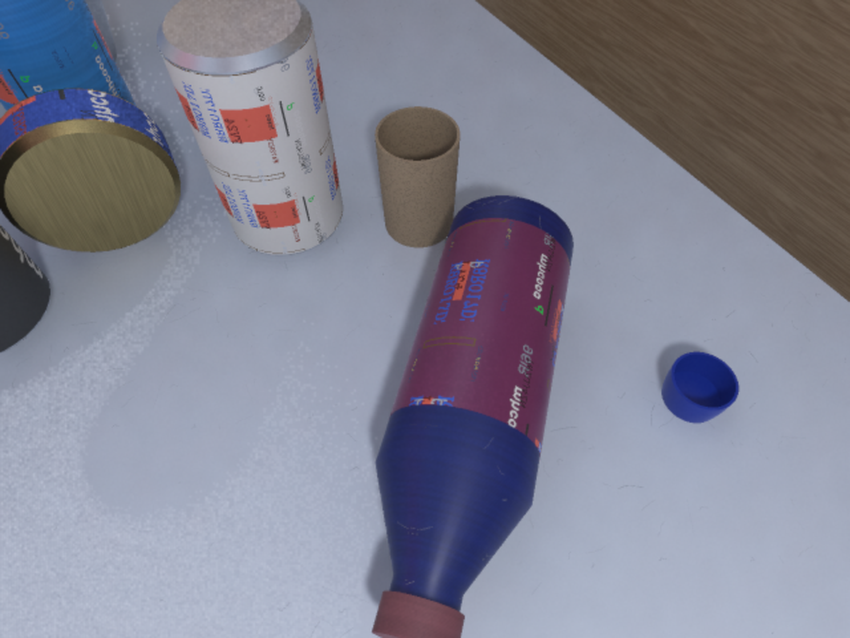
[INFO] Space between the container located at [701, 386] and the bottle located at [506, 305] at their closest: 6 cm
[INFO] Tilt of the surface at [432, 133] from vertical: 1°
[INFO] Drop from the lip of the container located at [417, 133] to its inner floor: 6 cm
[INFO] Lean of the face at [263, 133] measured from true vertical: 0°
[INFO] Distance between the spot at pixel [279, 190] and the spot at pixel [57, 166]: 11 cm
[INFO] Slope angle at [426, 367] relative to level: 39°
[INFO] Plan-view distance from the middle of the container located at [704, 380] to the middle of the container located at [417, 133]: 18 cm
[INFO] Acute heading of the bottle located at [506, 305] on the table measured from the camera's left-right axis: 75°
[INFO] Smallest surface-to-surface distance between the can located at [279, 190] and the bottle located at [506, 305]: 7 cm
